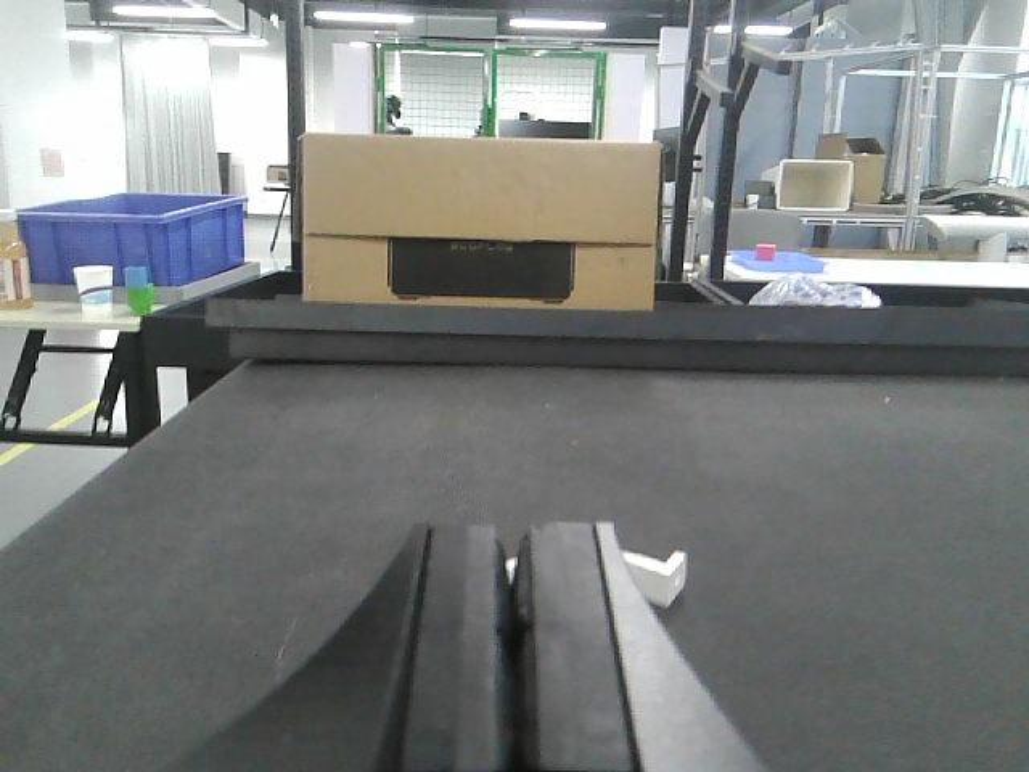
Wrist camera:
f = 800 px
The direct distance between the cardboard box at (516, 224) and the blue bin at (187, 237) works out to 3 ft.
When the cardboard box at (516, 224) and the blue bin at (187, 237) are compared by distance to the camera, the closer is the cardboard box.
